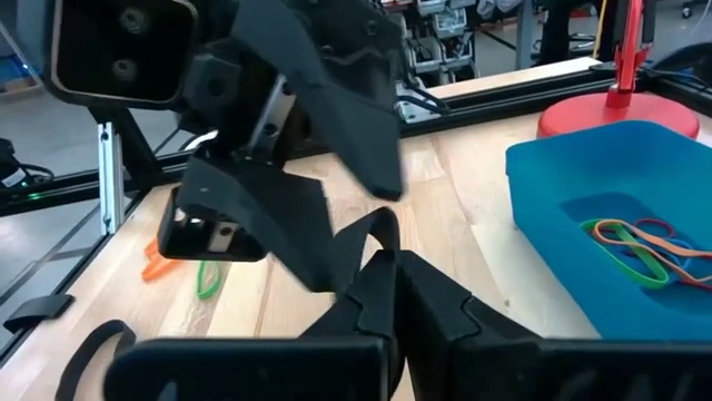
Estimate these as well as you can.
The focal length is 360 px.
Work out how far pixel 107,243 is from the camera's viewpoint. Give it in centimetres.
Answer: 43.8 cm
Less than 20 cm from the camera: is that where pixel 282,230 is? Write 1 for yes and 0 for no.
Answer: 1
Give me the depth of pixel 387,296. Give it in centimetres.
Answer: 7.4 cm
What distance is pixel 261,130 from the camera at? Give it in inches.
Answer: 6.2 in
